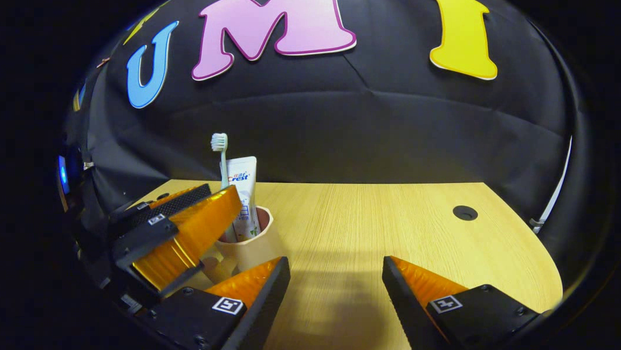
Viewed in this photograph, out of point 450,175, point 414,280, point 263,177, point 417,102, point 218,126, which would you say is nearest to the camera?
point 414,280

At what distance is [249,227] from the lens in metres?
0.20

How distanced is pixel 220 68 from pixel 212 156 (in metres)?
0.29

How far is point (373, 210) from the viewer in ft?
1.10

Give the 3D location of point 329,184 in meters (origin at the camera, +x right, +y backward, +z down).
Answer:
(0.048, -0.468, 0.028)

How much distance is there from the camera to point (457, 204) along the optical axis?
29.2 cm

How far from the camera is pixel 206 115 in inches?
16.08

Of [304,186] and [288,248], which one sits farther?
[304,186]

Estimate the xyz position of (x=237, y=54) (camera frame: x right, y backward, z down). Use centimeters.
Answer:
(-16.5, -29.8, -28.4)

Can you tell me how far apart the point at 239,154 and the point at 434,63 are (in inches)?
20.28

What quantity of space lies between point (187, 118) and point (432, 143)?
2.052 ft

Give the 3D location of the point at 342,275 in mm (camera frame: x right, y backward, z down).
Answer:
(37, -207, 147)

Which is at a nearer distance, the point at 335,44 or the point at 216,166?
the point at 335,44

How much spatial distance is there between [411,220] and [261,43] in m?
0.48

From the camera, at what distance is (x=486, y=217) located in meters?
0.23

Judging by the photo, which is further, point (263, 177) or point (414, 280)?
point (263, 177)

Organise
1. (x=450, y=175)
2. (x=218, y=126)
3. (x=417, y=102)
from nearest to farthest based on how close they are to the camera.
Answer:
1. (x=417, y=102)
2. (x=450, y=175)
3. (x=218, y=126)

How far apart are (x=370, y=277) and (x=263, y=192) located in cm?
35.7

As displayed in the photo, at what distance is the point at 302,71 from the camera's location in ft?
1.01

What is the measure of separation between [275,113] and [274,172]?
0.18m

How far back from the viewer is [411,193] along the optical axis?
14.52 inches

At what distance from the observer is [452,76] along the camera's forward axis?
24.1 cm

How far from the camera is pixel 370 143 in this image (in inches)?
14.82
